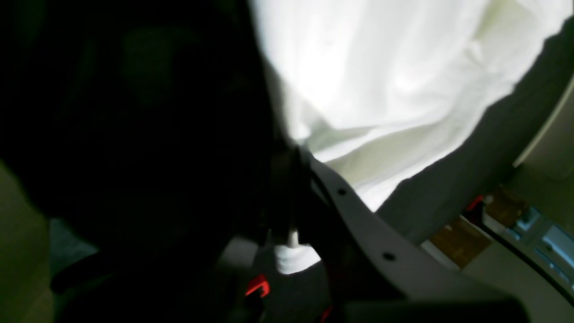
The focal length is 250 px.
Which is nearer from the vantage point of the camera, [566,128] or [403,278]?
[403,278]

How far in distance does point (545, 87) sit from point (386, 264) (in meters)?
0.448

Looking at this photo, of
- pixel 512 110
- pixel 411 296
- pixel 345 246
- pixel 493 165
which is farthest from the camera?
pixel 493 165

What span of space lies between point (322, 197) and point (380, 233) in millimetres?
22

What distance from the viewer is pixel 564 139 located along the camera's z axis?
555mm

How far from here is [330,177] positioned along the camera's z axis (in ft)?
0.300

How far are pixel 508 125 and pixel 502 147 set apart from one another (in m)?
0.098

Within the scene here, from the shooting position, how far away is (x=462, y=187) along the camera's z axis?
1.457 ft

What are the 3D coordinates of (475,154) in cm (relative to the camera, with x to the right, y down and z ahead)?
(27.1, -1.1, 35.3)

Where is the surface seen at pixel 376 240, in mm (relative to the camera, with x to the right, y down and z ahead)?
(23, 20, 63)

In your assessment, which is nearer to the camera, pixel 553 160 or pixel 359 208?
pixel 359 208

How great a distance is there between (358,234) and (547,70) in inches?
15.49

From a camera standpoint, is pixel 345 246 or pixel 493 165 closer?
pixel 345 246

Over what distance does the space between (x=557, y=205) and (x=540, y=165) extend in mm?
111

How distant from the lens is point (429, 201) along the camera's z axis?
1.269 feet

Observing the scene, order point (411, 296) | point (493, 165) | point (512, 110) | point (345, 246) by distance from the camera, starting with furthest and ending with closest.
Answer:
point (493, 165), point (512, 110), point (345, 246), point (411, 296)

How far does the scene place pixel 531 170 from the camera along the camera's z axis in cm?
63.2

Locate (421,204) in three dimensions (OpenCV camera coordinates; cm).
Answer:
(20.3, 6.5, 37.2)

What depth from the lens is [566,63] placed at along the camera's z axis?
0.314 m

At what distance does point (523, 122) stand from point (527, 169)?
1.164 ft

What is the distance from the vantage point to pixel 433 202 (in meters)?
0.400

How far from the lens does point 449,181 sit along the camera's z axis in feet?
1.221

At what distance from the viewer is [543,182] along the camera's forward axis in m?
0.618
